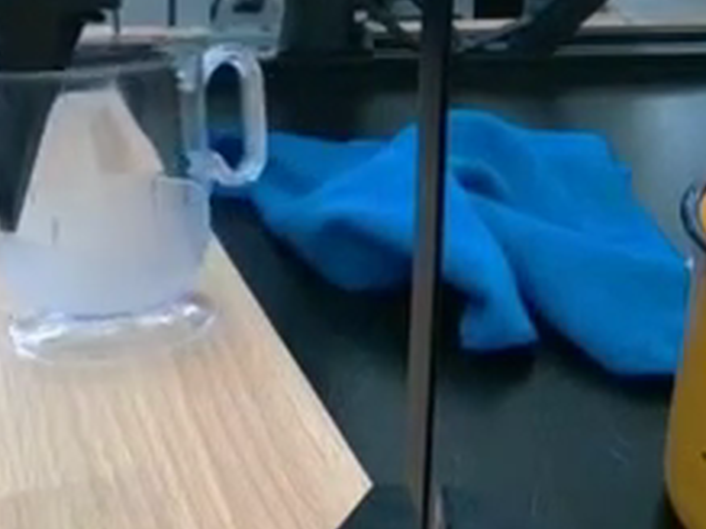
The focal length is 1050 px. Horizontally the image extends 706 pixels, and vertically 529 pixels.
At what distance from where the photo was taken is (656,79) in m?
0.732

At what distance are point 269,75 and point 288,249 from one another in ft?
0.929

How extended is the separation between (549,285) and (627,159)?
195mm

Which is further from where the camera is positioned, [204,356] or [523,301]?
[523,301]

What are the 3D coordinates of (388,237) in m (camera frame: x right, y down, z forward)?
(0.014, -0.010, 0.429)

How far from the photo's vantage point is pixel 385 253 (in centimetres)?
44.2

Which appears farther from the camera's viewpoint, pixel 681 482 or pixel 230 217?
pixel 230 217

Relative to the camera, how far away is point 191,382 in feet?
1.038

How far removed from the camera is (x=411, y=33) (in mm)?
784

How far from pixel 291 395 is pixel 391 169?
0.186 meters

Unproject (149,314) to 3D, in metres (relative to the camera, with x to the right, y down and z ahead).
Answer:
(-0.066, 0.017, 0.340)

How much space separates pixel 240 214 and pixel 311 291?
96 mm

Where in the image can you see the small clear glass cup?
(98,220)

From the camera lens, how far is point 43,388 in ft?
1.033

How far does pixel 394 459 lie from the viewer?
35.1cm

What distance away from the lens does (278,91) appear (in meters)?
0.721

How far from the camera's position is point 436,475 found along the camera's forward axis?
0.343 m

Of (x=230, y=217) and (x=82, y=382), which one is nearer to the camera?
(x=82, y=382)
